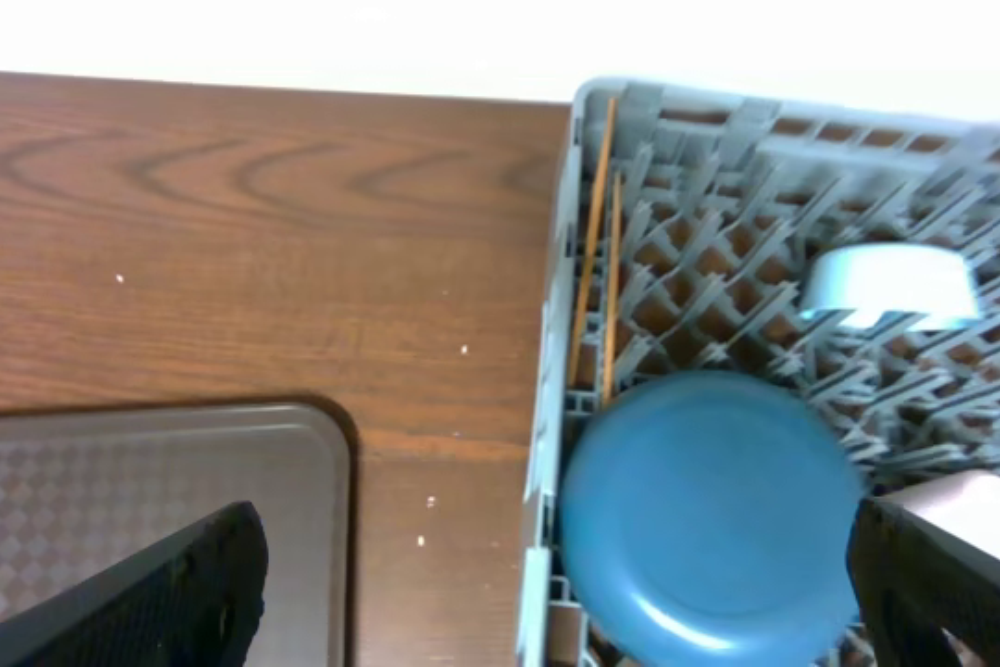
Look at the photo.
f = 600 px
Query: Determine the physical width of the small light-blue bowl at [891, 284]. Reply in plain English.
Result: About 1.9 inches.
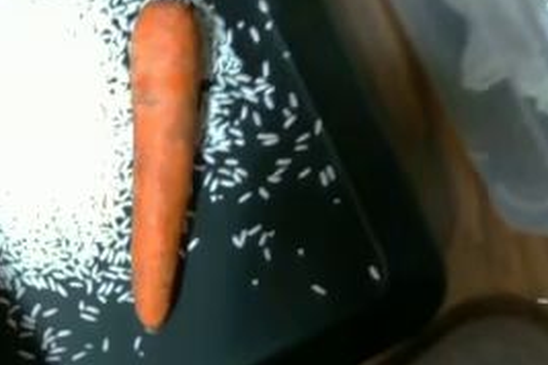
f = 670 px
Query: Determine the physical width of the orange carrot at [161, 154]. Reply in plain English.
Result: About 0.9 inches.
